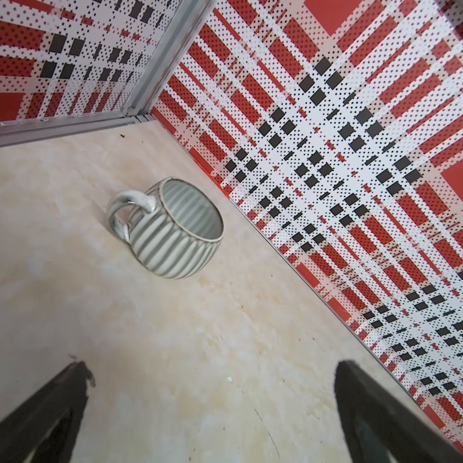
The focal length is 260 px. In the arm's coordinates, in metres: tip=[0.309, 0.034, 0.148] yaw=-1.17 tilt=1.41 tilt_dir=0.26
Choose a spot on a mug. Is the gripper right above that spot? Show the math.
Mug: pixel (175, 229)
Where the gripper would land: (64, 462)
Gap right in the image ≈ 0.013 m
Gap up in the image ≈ 0.149 m
Image right, in the arm's axes = (cos(yaw), sin(yaw)) = (cos(-1.17), sin(-1.17)) = (0.390, -0.921)
Image up, in the arm's axes = (-sin(yaw), cos(yaw)) = (0.921, 0.390)
Move = gap right × image right + gap up × image up = 0.013 × (0.390, -0.921) + 0.149 × (0.921, 0.390) = (0.142, 0.046) m
Goal = tip + move = (0.309, 0.034) + (0.142, 0.046) = (0.451, 0.080) m
Distance to move = √(0.142² + 0.046²) = 0.149 m
Lined up (within 0.02 m)? 0.149 ≥ 0.02, so no
